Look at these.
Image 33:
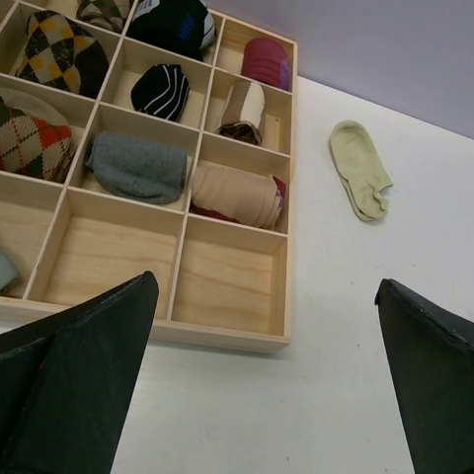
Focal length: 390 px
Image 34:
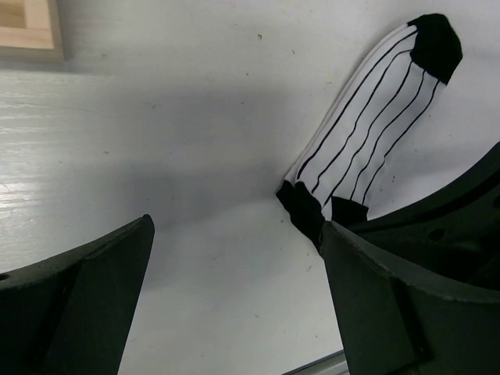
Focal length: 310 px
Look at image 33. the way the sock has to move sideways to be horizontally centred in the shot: left.
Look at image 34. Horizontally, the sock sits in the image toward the right.
